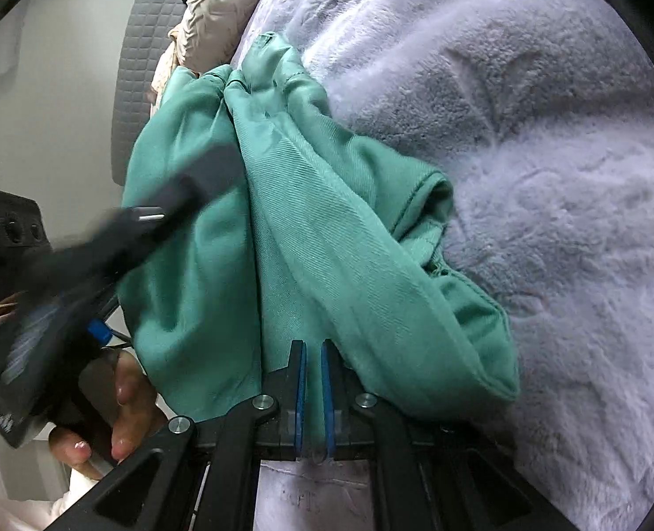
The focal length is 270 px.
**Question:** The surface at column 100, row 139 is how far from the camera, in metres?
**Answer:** 1.248 m

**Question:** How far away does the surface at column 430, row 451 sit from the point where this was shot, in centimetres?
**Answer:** 6.0 cm

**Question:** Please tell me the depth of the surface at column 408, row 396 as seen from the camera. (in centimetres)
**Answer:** 6.9 cm

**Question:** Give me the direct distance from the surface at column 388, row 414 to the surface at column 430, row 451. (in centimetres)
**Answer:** 1.7 cm

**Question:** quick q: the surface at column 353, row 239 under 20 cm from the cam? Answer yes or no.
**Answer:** yes

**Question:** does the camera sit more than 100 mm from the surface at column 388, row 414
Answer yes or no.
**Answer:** no

